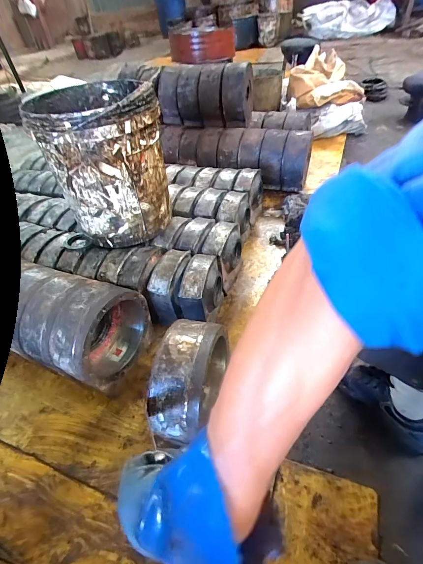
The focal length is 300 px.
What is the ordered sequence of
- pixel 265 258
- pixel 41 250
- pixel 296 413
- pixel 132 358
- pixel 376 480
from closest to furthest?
pixel 296 413 → pixel 376 480 → pixel 132 358 → pixel 41 250 → pixel 265 258

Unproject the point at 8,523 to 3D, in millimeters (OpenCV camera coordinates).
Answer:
(-382, 455, 567)

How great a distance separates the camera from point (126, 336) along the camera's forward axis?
776 mm

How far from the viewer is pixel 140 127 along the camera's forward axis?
0.64 metres

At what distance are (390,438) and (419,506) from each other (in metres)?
0.11

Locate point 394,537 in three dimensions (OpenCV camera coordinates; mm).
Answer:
(306, 429, 505)

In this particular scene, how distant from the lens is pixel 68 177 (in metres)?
0.69

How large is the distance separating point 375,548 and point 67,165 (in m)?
0.92

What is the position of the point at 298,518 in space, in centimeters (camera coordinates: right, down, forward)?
(15.5, 42.2, 53.7)

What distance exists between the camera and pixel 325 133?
5.388ft

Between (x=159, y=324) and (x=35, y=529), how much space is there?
18.82 inches

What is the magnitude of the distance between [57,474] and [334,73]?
2.17 meters

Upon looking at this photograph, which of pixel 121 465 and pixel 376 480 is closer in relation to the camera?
pixel 376 480

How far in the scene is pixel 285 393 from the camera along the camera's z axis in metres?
0.21

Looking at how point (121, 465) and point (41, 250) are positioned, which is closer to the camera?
point (121, 465)

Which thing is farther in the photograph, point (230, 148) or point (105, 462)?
point (230, 148)

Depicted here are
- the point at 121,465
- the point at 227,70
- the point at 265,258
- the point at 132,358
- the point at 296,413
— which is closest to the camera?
the point at 296,413

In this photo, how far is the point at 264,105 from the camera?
174.3 cm

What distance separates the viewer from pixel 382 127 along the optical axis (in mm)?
1617

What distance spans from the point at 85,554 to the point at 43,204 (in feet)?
3.13

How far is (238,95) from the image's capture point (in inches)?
46.59

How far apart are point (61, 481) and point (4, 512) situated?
0.352 ft

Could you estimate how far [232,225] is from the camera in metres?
0.87
